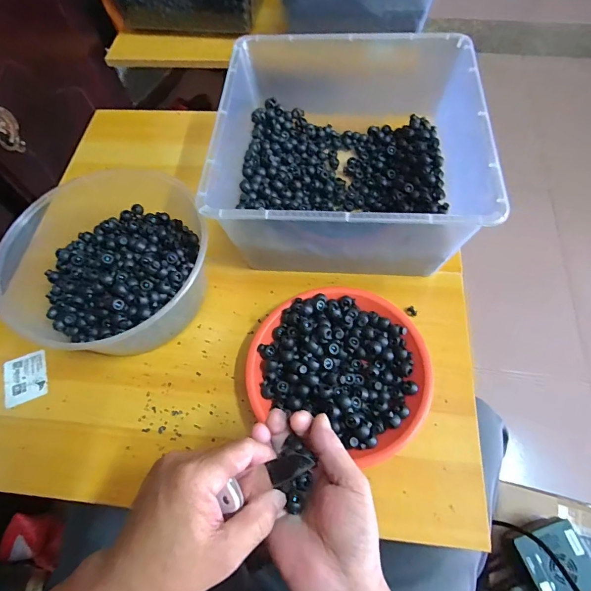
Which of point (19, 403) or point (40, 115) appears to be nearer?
point (19, 403)

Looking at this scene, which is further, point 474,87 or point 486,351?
point 486,351

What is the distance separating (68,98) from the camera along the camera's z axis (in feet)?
2.181

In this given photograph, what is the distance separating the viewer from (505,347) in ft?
4.005

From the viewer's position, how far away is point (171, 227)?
1.588 feet

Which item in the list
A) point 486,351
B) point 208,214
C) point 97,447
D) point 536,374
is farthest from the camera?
point 486,351

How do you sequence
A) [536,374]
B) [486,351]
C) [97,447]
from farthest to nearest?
[486,351], [536,374], [97,447]

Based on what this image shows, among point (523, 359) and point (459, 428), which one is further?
point (523, 359)

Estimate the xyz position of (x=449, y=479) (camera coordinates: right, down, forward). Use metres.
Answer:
(0.155, 0.186, 0.381)

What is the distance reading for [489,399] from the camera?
1229mm

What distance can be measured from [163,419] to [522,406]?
108.2cm

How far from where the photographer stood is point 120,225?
485 mm

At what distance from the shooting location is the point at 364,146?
57.1cm

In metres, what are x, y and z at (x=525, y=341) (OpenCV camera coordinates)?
(0.704, 0.141, 1.156)

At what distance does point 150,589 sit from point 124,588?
15 millimetres

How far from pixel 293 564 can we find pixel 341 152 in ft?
1.685

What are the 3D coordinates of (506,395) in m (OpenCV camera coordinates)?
(0.655, 0.312, 1.178)

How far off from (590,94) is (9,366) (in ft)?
5.255

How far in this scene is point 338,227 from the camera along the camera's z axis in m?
0.440

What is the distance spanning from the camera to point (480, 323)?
1311mm

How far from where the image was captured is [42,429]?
1.399 feet

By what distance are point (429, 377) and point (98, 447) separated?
0.369 m

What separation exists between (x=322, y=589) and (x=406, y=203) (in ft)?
1.372
